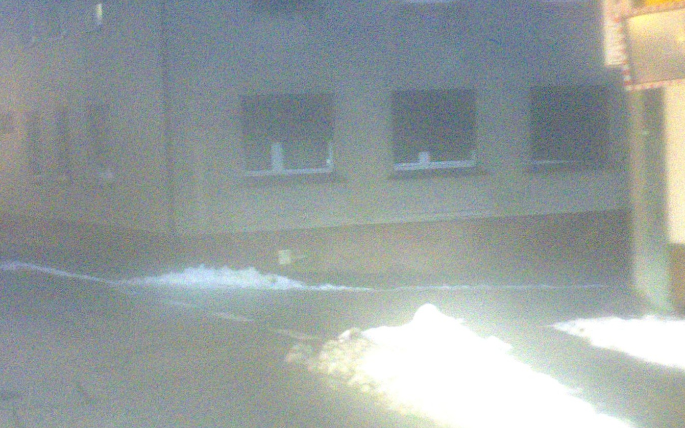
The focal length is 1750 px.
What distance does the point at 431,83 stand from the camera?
31.6 m

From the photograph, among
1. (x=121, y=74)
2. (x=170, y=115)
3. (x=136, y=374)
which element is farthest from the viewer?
(x=121, y=74)

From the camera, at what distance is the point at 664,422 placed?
10.6 metres

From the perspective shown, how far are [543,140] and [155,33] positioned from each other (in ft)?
24.3

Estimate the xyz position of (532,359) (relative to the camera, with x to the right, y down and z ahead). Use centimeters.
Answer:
(152, 116, 1399)

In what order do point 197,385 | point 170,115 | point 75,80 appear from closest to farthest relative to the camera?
point 197,385, point 170,115, point 75,80

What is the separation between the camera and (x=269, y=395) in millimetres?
13308

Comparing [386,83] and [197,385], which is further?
[386,83]

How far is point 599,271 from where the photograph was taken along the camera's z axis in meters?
33.1

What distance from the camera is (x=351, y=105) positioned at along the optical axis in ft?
102

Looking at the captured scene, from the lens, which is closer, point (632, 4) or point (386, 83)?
point (632, 4)

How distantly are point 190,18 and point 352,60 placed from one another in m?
3.02

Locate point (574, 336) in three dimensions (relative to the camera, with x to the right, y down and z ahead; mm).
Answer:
(2119, 1118, 15955)

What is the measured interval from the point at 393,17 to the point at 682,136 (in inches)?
564

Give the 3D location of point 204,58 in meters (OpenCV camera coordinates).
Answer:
(-2.36, -2.64, 29.97)

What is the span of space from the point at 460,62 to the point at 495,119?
1256 mm

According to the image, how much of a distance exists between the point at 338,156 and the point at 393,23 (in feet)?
8.41

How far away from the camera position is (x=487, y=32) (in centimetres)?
3213

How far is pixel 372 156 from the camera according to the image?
31252mm

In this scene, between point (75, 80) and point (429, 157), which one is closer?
point (429, 157)

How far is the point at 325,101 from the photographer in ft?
102

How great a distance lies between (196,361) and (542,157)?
675 inches

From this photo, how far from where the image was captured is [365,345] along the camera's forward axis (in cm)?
1525
